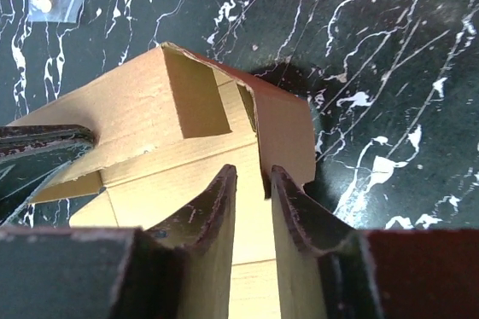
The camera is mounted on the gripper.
What distance lies between the cardboard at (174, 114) and the tips of the gripper? (in centimetres) Answer: ~5.0 cm
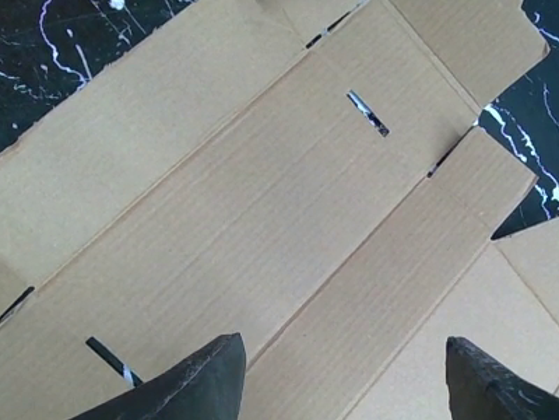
What distance lies between the cardboard at (214, 191) and the tips of the gripper? (in centimetres) Answer: ~14.0 cm
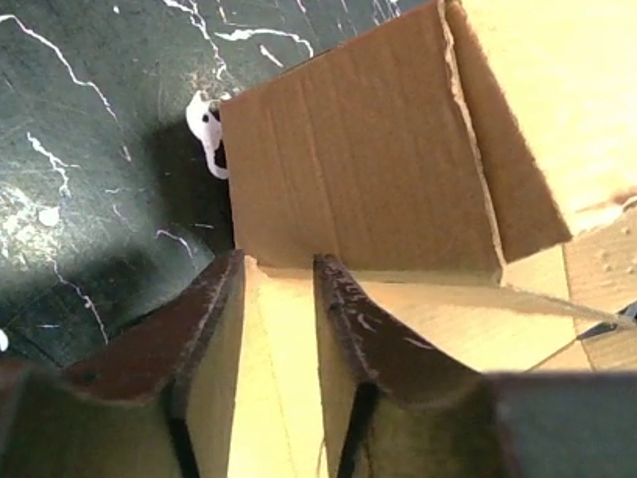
What distance lies between the box at (477, 153) and the tips of the gripper? (in centimetres) Answer: ~6.0 cm
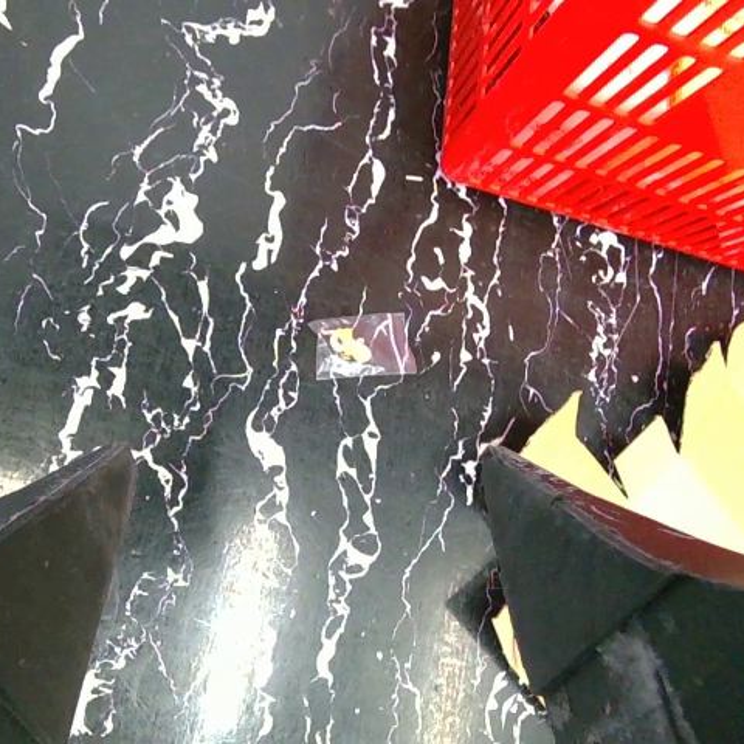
What distance lies between the red basket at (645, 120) and the tips of the gripper? (in centimetres) Answer: ~26.9 cm
